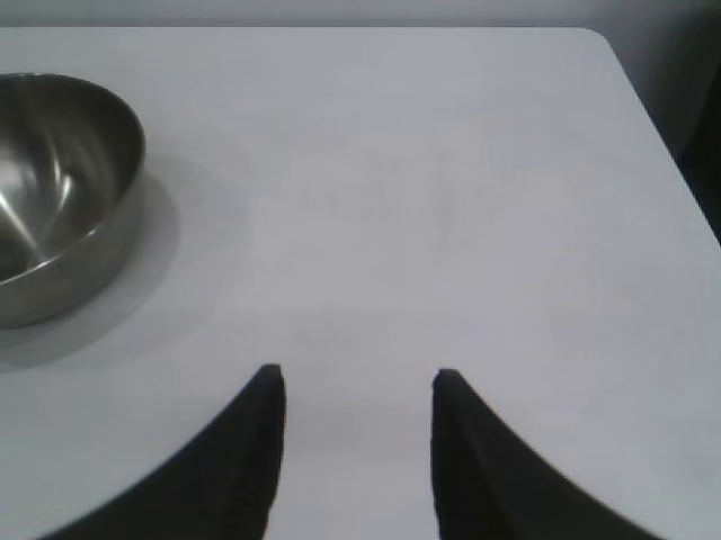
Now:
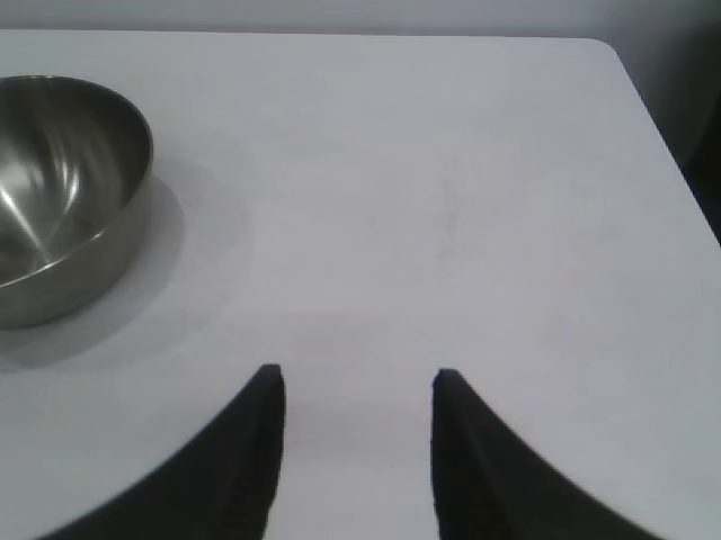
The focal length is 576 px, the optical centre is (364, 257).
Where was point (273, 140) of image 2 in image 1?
[266, 136]
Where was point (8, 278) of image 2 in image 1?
[2, 278]
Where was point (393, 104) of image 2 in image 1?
[387, 98]
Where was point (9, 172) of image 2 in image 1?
[3, 173]
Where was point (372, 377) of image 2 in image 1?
[370, 371]
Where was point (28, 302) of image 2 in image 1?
[23, 301]
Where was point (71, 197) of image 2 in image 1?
[64, 195]
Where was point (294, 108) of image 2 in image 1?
[287, 104]
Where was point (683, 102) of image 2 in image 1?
[675, 94]
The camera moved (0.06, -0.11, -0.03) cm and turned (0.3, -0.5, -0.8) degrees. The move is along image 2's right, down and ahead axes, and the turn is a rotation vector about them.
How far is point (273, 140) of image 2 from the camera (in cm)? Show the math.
Match in image 1: (266, 136)
Lens distortion: small
Corrected for the turn = (266, 136) rotated by (-0.3, 0.5, 0.8) degrees = (273, 138)
Shift in y = 138 - 140 = -2 px, too small to triangulate
Depth ≈ 33.8 cm
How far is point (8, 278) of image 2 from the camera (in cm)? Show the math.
Match in image 1: (2, 278)
Lens distortion: small
Corrected for the turn = (2, 278) rotated by (-0.3, 0.5, 0.8) degrees = (9, 276)
Shift in y = 276 - 278 = -2 px, too small to triangulate
Depth ≈ 26.3 cm
